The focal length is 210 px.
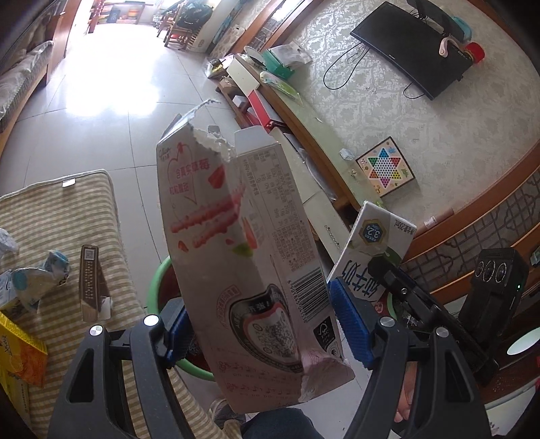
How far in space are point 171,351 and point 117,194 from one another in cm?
83.7

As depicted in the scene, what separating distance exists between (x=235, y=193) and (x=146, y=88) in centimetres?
162.4

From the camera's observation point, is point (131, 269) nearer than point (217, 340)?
No

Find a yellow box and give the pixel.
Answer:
(20,358)

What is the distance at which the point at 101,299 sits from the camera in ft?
0.55

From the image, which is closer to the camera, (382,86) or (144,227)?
(144,227)

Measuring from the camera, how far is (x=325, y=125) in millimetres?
1259

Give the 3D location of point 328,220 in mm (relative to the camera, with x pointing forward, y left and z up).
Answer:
(1053, -301, 38)

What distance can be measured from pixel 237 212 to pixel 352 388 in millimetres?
1243

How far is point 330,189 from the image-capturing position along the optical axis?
104.0 centimetres

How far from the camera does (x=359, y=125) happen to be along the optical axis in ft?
3.84

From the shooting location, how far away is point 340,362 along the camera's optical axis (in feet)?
0.29

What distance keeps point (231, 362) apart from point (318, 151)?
41.03 inches

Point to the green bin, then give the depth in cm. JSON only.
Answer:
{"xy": [157, 280], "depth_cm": 24.9}

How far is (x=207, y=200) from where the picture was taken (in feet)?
0.24

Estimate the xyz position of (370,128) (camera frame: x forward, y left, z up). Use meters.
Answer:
(1.127, -0.646, 0.645)

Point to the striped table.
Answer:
(57, 216)

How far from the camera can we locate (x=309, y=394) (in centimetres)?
7.8

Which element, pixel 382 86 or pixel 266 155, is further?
pixel 382 86

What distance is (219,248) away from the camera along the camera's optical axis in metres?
0.07

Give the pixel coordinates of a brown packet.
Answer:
[90, 280]

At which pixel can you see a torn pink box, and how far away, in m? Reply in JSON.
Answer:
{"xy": [243, 257], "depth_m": 0.071}
